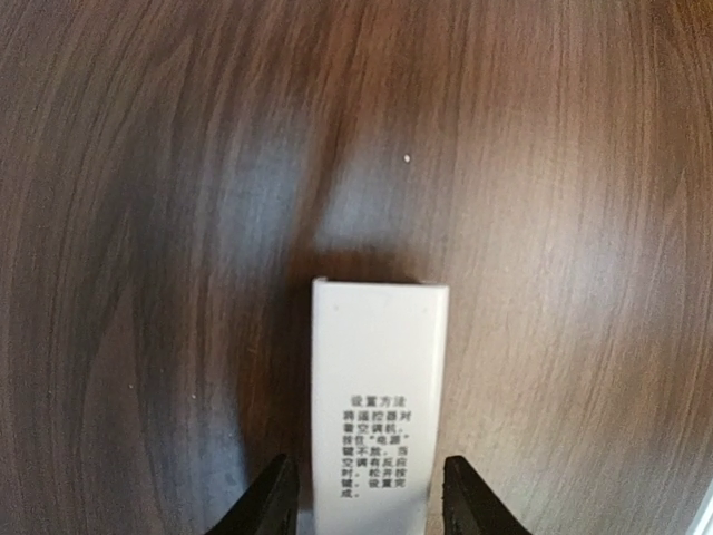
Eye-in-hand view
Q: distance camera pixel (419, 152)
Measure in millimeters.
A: 102 mm
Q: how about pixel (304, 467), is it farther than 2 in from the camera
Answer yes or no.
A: Yes
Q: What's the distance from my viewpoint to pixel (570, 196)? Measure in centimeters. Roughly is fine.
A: 11 cm
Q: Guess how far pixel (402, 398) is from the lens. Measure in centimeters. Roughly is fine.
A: 8 cm
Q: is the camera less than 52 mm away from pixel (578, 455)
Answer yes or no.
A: No
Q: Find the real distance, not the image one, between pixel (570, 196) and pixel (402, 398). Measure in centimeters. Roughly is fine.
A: 8 cm
